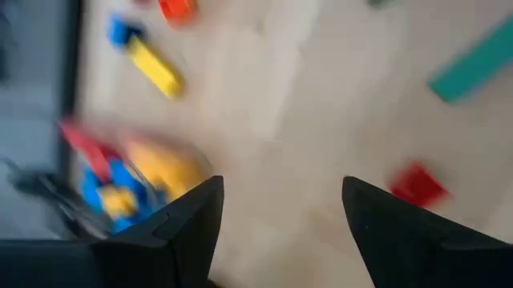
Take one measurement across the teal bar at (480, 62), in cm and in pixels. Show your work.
Actual span ≈ 2.6 cm
Edge pixels: (469, 48), (491, 77)
Apparent span = √((491 − 469)² + (77 − 48)²) = 36 px
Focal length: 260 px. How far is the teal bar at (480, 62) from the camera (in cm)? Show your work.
Distance from the camera = focal length × actual span / apparent span = 260 × 2.6 / 36 = 18.8 cm
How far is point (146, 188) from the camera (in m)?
0.296
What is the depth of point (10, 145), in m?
0.441
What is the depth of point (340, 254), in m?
0.268
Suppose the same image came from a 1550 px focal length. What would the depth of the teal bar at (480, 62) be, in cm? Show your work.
Distance from the camera = focal length × actual span / apparent span = 1550 × 2.6 / 36 = 111.9 cm
